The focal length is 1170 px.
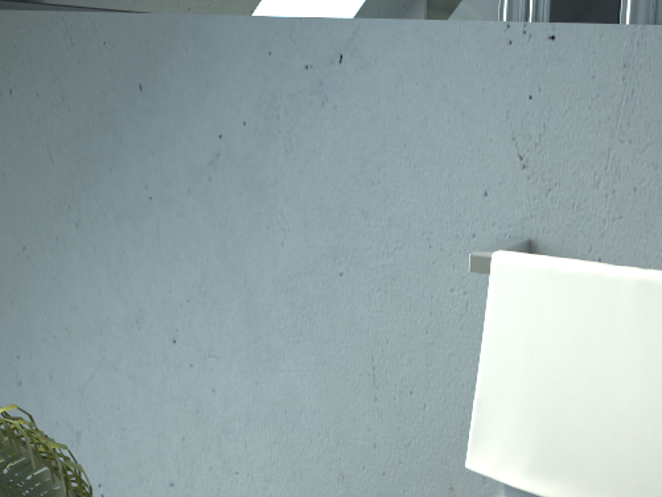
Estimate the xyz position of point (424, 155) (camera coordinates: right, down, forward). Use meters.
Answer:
(0.16, -0.16, 2.07)

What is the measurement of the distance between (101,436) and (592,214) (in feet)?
3.89

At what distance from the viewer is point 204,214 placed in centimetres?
231

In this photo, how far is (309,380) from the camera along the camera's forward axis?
2.25m

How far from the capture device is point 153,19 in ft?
7.55

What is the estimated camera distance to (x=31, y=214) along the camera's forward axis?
2531 mm

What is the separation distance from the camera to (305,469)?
2.29 m

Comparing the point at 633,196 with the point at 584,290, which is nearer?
the point at 584,290

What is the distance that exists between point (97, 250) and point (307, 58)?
649mm

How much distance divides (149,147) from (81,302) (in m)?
0.39

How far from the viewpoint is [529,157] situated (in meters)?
1.98

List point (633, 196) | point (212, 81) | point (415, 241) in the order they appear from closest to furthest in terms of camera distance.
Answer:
point (633, 196) < point (415, 241) < point (212, 81)

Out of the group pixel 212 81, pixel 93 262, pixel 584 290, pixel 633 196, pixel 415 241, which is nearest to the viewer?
pixel 584 290

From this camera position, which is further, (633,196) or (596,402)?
(633,196)

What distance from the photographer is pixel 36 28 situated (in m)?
2.45

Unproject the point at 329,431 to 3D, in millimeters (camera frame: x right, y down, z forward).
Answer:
(-3, 347, 2246)

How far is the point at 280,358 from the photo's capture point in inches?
89.6

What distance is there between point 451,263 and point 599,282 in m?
0.38

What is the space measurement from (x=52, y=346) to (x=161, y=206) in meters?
0.45

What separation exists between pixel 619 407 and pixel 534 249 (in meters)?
0.34

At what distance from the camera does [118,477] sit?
8.26ft

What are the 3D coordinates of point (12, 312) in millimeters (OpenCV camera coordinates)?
(-710, 143, 2598)

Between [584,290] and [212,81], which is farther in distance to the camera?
[212,81]
